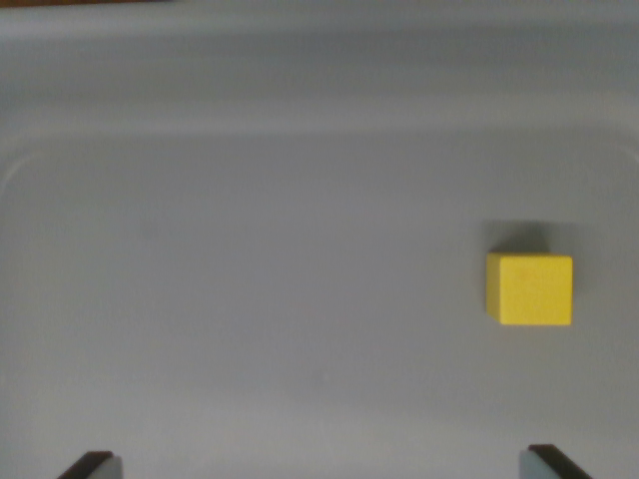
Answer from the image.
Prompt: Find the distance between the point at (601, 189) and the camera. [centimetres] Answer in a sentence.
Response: The point at (601, 189) lies at roughly 42.7 cm from the camera.

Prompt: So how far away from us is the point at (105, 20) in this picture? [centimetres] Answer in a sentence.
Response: The point at (105, 20) is at a depth of 42.9 cm.

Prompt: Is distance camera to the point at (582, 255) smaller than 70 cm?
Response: Yes

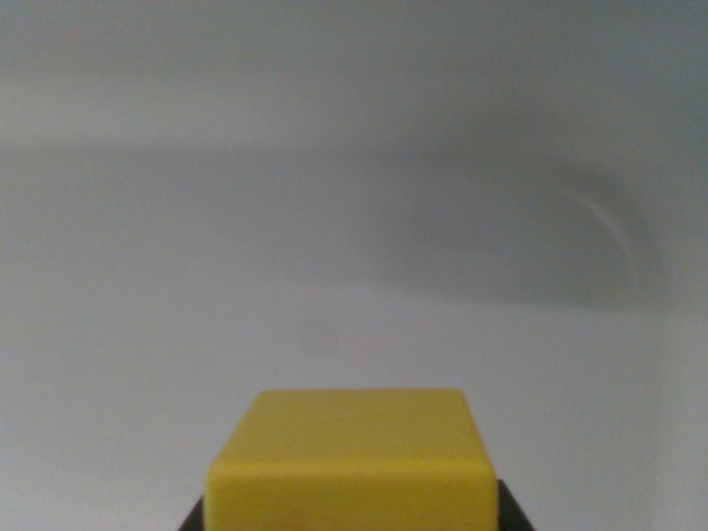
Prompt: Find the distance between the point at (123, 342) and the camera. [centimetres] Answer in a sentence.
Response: The point at (123, 342) lies at roughly 24.1 cm from the camera.

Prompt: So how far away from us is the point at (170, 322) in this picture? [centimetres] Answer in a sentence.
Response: The point at (170, 322) is at a depth of 23.9 cm.

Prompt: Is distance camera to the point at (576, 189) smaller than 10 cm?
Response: No

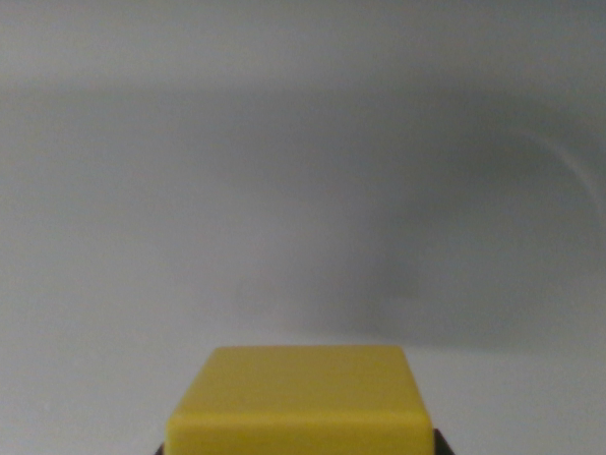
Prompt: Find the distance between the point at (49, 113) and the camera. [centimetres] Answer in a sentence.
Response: The point at (49, 113) lies at roughly 19.7 cm from the camera.

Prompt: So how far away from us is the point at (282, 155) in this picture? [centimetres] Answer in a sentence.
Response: The point at (282, 155) is at a depth of 19.2 cm.

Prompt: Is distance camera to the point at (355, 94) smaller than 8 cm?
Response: No

